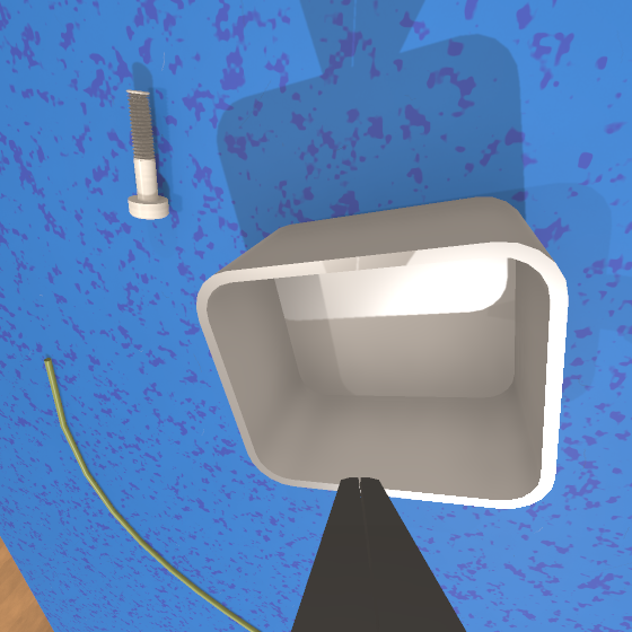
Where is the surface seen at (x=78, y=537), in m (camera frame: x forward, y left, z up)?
(0.436, 0.270, -0.252)

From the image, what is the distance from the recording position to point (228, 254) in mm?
209

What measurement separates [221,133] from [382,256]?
113 mm

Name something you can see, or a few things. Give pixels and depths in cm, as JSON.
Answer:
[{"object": "bin", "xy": [397, 352], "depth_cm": 20.3}, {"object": "bolt", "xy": [145, 161], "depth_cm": 18.4}]

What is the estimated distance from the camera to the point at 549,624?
272mm

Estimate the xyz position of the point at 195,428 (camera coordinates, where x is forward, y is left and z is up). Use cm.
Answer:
(28.6, 8.9, -8.4)

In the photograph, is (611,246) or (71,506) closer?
(611,246)

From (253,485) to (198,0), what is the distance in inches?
11.67

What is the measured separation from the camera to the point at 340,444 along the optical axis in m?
0.192

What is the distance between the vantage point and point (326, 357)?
21.8 centimetres

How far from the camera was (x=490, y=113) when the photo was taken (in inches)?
5.80

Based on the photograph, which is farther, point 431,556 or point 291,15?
point 431,556

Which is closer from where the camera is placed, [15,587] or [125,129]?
[125,129]

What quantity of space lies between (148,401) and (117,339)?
0.176 ft

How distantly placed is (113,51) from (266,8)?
0.078 meters

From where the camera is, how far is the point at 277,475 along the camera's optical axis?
18.0 cm

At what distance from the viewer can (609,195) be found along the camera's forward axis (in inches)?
5.84

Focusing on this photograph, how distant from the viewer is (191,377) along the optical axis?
0.860 feet
